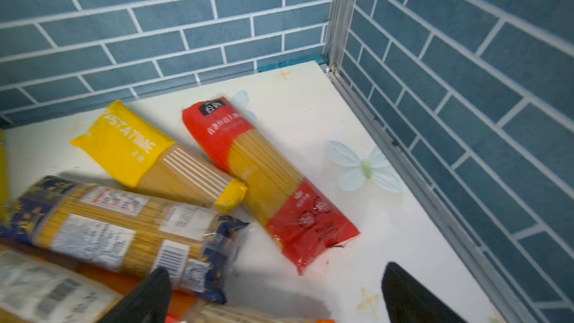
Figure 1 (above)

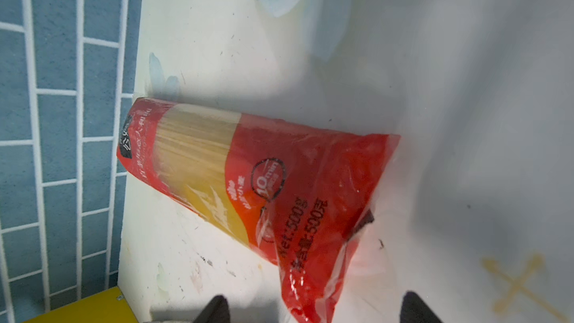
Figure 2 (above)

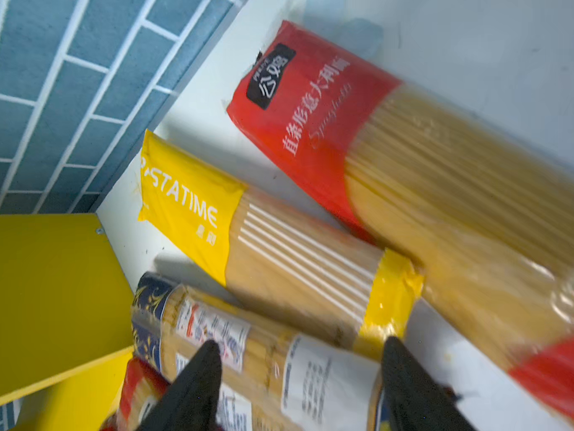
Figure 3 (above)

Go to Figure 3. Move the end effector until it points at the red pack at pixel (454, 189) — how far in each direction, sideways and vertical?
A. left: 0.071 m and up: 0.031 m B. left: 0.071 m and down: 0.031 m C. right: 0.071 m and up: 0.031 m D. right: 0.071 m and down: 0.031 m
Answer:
C
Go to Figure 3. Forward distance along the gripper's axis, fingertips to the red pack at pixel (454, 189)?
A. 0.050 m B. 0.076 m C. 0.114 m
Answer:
A
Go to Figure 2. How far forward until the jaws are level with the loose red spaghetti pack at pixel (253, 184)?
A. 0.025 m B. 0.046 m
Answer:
B
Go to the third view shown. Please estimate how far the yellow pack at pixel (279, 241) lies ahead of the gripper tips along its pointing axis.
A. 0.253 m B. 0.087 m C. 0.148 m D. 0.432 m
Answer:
B
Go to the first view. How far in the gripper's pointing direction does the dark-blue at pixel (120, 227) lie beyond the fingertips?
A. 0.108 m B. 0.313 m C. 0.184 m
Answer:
A
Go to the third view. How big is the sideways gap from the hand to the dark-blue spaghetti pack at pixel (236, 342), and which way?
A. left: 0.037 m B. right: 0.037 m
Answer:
A
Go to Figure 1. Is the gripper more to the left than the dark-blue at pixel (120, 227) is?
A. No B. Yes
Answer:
A
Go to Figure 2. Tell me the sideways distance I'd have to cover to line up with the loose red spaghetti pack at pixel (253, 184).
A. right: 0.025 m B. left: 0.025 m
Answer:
B
